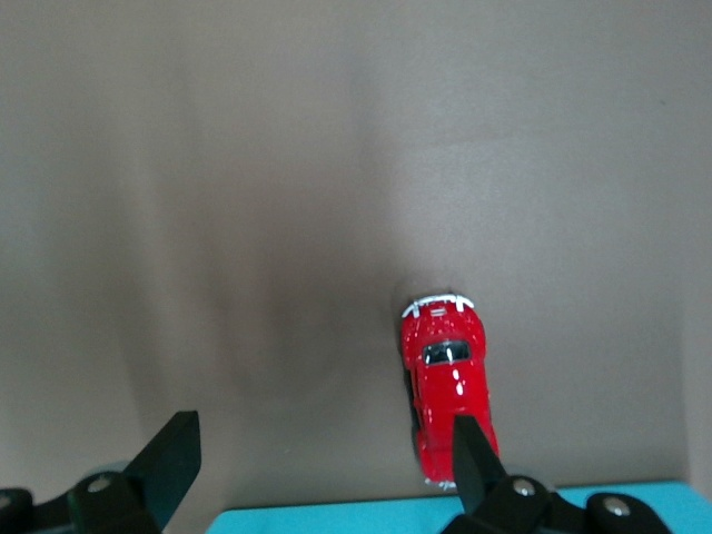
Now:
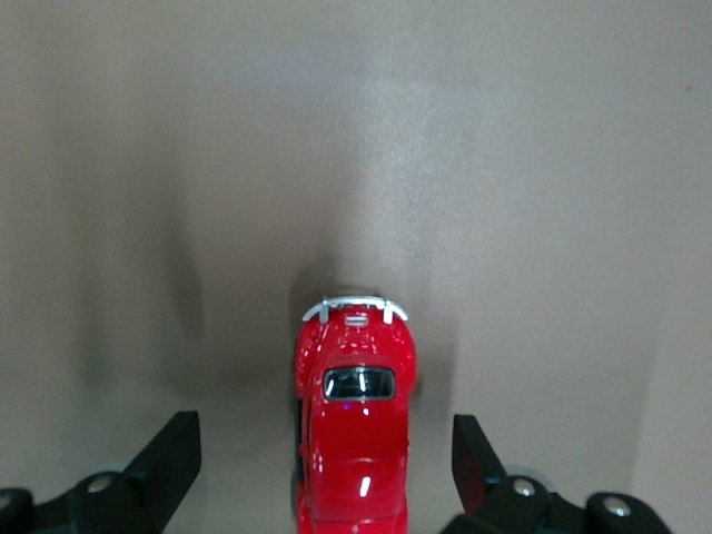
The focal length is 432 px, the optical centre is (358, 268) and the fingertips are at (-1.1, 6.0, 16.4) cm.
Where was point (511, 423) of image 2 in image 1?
[570, 373]
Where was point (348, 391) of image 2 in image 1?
[440, 360]
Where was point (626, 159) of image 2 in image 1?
[624, 164]
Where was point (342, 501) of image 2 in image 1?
[447, 437]
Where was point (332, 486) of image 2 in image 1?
[439, 428]
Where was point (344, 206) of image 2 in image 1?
[417, 236]
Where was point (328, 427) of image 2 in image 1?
[431, 386]
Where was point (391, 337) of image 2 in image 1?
[464, 321]
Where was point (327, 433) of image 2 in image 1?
[431, 390]
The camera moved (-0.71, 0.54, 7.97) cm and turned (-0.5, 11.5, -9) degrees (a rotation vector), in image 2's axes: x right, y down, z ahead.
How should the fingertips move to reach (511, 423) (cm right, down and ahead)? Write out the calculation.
Same point in image 1: (570, 373)
Lens distortion: small
Corrected for the turn = (570, 373) rotated by (0.5, -11.5, 9) degrees = (454, 385)
Parallax in x = 454 - 511 = -57 px
Pixels from centre = 454 - 358 = 96 px
Depth = (focal length * move right - pixels from centre * move ahead) / parallax = (432 * (-0.71) - 96 * 7.97) / (-57) = (-306.72 - 765.12) / (-57) = -1071.84 / (-57) = 18.8 cm
Right of the camera = (x - centre x) * depth / focal length = (511 - 358) * 18.8 / 432 = 6.7 cm
Down from the camera = (y - centre y) * depth / focal length = (423 - 268) * 18.8 / 432 = 6.7 cm
Offset = (right, down, depth) - fingertips = (6.7, 6.7, 18.8) - (-1.1, 6.0, 16.4) = (7.8, 0.7, 2.4) cm
Between the fingers? no
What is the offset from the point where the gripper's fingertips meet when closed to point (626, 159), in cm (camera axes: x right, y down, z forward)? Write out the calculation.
Same point in image 1: (624, 164)
Lens distortion: small
Corrected for the turn = (624, 164) rotated by (0.5, -11.5, 9) degrees = (528, 203)
Parallax in x = 528 - 626 = -98 px
Pixels from centre = 528 - 358 = 170 px
Depth = (focal length * move right - pixels from centre * move ahead) / parallax = (432 * (-0.71) - 170 * 7.97) / (-98) = (-306.72 - 1354.9) / (-98) = -1661.62 / (-98) = 17.0 cm
Right of the camera = (x - centre x) * depth / focal length = (626 - 358) * 17.0 / 432 = 10.5 cm
Down from the camera = (y - centre y) * depth / focal length = (159 - 268) * 17.0 / 432 = -4.3 cm
Offset = (right, down, depth) - fingertips = (10.5, -4.3, 17.0) - (-1.1, 6.0, 16.4) = (11.6, -10.3, 0.6) cm
Between the fingers? no
